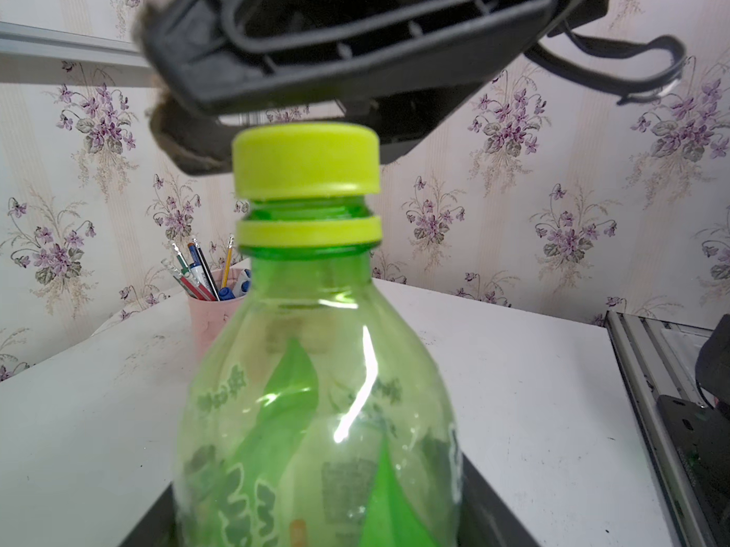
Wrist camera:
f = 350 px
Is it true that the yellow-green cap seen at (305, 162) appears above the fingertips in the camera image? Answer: yes
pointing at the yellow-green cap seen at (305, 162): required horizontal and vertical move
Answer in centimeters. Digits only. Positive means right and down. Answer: -0.5, -7.3
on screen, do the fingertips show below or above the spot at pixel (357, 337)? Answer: below
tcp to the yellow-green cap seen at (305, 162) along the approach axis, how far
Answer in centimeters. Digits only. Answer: 0.6
